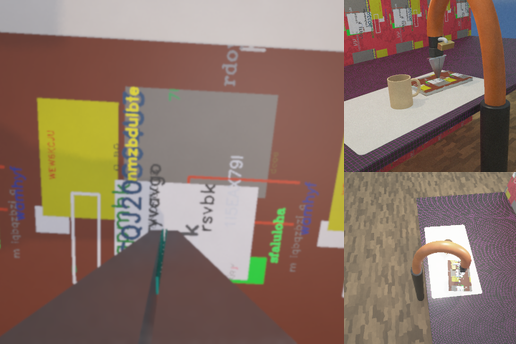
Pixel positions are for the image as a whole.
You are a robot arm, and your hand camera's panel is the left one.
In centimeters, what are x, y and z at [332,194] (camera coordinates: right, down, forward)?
(7.1, 1.0, 14.4)

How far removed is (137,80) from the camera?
134 mm

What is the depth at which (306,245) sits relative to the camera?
0.150 meters

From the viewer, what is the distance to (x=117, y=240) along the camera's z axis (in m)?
0.151

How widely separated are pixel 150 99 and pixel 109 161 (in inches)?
1.26

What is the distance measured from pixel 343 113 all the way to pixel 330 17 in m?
0.042

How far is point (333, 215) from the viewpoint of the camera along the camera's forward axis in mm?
147

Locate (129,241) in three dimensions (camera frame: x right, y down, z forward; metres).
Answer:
(-0.020, 0.032, 0.151)

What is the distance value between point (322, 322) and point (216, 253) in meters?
0.065

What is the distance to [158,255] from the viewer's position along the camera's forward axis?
116 mm

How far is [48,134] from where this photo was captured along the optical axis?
13.9cm

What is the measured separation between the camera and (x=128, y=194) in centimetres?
14.5

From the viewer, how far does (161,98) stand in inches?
5.32

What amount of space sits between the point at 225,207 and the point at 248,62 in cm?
6.3
